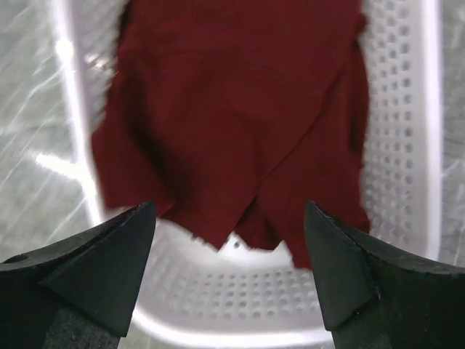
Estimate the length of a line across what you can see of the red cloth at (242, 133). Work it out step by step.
Actual span ≈ 20.9 cm
Edges: (94, 133), (364, 133)
Span in the image = 364 - 94 = 270 px
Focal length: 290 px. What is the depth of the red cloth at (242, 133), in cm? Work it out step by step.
Distance = focal length * actual span / span in the image = 290 * 20.9 / 270 = 22.4 cm
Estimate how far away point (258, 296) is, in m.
0.248
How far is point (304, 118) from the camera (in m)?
0.205
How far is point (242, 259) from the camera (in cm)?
29.4
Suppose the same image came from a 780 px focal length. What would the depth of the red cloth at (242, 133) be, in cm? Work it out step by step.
Distance = focal length * actual span / span in the image = 780 * 20.9 / 270 = 60.4 cm
